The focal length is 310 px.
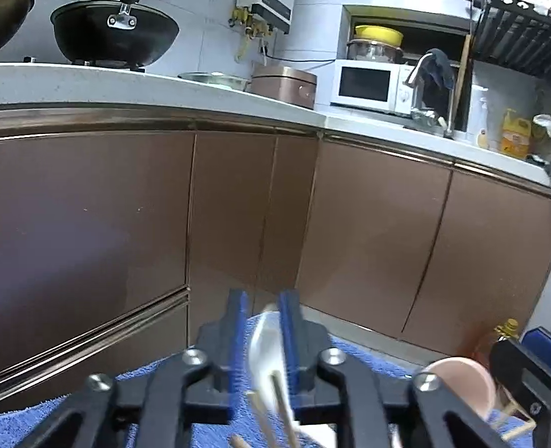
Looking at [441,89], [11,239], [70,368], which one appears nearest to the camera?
[11,239]

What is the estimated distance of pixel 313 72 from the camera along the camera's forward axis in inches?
57.95

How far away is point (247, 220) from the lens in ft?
2.391

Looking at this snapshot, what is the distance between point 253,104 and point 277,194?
0.958 feet

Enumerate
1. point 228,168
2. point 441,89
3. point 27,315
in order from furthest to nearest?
point 441,89 → point 228,168 → point 27,315

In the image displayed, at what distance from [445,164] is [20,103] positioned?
98.8 centimetres

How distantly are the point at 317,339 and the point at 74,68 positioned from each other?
363mm

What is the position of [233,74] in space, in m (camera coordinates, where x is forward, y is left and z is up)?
(1.330, 0.197, 0.711)

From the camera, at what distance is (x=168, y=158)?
0.454 metres

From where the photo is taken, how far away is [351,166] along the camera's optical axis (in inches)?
38.25

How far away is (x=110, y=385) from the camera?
64mm

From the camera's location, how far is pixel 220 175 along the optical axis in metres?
0.584

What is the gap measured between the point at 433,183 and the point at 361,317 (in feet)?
1.779

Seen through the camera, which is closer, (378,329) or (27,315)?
(27,315)

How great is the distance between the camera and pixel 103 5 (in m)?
0.409

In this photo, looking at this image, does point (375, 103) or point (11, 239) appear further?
point (375, 103)

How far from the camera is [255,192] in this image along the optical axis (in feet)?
2.361

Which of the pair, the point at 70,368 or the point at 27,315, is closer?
the point at 27,315

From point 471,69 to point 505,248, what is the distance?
2.871ft

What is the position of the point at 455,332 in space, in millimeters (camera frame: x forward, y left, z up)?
(893, -630, -380)

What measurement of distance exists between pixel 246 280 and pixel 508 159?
2.787ft

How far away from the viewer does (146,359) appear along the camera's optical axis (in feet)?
1.677

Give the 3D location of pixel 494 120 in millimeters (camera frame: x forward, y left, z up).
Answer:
(1094, -1012, 463)
